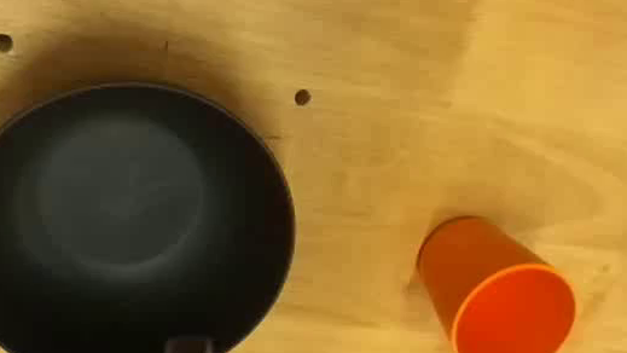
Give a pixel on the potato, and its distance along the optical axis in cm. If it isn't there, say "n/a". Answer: n/a
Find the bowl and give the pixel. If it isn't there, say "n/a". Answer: (121, 213)
